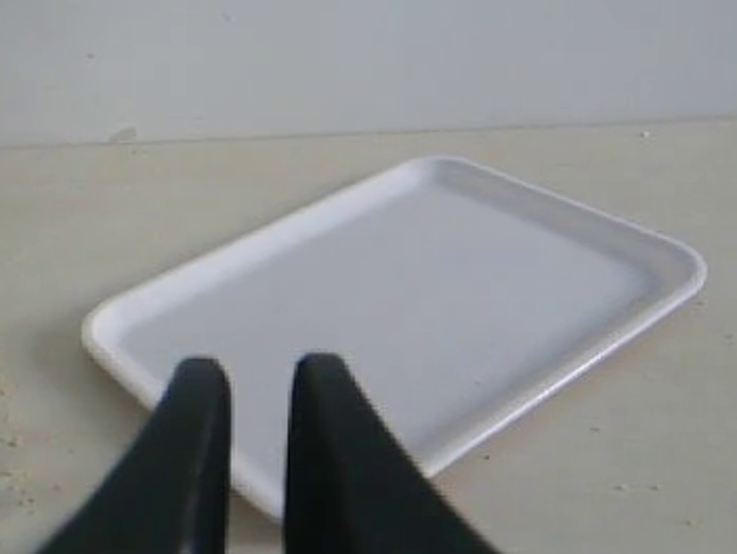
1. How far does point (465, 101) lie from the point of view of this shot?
The image puts point (465, 101) at a depth of 0.677 m.
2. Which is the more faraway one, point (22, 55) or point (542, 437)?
Comparing point (542, 437) and point (22, 55), the more distant object is point (22, 55).
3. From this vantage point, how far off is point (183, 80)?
Judging by eye, point (183, 80) is 0.680 m from the camera.
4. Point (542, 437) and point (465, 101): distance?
The 3D distance between point (542, 437) and point (465, 101) comes to 0.298 m.
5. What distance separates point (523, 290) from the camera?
In this image, the depth of point (523, 290) is roughly 0.524 m.
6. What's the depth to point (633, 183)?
The distance between the camera and point (633, 183) comes out to 0.611 m.
